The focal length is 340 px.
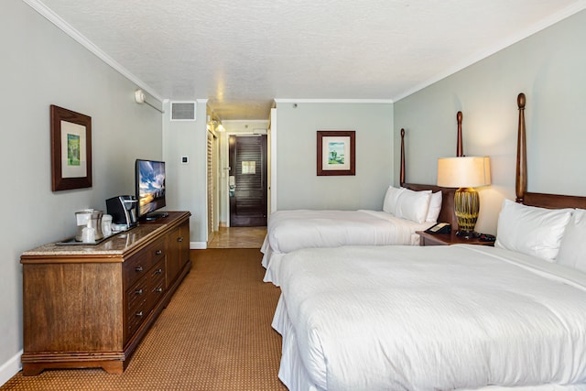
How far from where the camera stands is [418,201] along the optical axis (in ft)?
12.9

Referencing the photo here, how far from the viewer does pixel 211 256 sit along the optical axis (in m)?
5.25

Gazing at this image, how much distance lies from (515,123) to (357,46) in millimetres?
1565

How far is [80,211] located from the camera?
2471mm

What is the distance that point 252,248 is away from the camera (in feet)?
19.2

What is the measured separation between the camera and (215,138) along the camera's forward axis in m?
7.34

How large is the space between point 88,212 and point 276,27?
2.02 metres

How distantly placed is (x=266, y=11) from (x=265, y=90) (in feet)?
7.77

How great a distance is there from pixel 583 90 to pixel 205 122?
4.82m

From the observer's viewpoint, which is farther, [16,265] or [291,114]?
[291,114]

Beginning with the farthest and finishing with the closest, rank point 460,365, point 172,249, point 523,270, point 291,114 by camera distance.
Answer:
point 291,114
point 172,249
point 523,270
point 460,365

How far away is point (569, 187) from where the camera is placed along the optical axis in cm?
248

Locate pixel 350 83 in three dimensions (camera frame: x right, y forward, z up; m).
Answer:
(0.77, 4.52, 1.49)

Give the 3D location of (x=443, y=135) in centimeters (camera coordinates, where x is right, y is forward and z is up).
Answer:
(184, 414, 74)

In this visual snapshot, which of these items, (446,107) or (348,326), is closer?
(348,326)

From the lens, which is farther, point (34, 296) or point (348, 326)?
point (34, 296)

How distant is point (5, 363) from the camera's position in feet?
6.84

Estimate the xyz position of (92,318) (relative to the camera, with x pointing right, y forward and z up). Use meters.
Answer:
(-1.30, 2.19, -0.80)

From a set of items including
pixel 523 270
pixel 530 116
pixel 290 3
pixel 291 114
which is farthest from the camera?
pixel 291 114

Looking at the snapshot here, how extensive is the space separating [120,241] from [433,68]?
12.1 ft

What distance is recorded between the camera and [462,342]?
132 centimetres

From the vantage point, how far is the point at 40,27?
7.90 ft

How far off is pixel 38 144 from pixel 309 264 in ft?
6.80
